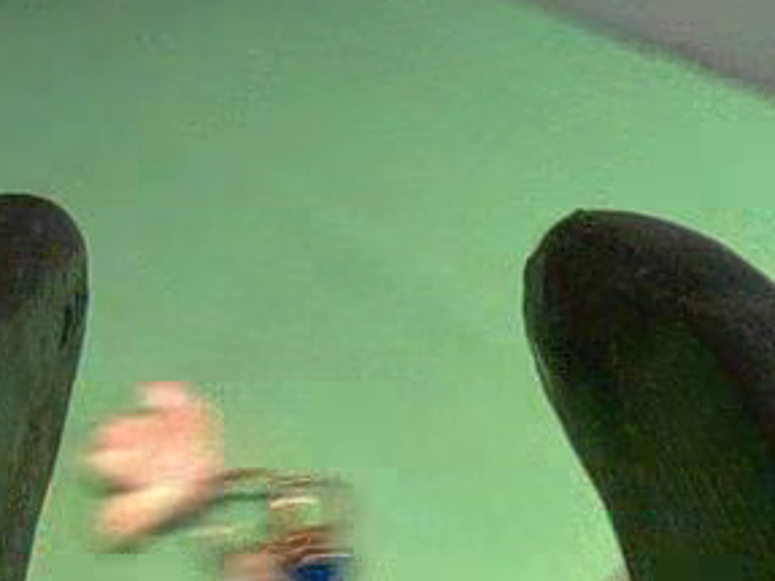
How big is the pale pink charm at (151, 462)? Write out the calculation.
Real size: about 3.9 cm
Edge pixels: (91, 472), (219, 451)
Size in the image = sqrt((219 - 91)^2 + (472 - 451)^2) = 130 px
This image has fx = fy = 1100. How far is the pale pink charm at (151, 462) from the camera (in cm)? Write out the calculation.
Depth = focal length * real size / size in the image = 1100 * 3.9 / 130 = 33.0 cm
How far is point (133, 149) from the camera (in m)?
0.48
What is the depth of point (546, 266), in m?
0.10
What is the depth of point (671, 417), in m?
0.08
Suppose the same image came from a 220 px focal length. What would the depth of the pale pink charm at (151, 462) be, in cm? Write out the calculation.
Depth = focal length * real size / size in the image = 220 * 3.9 / 130 = 6.6 cm
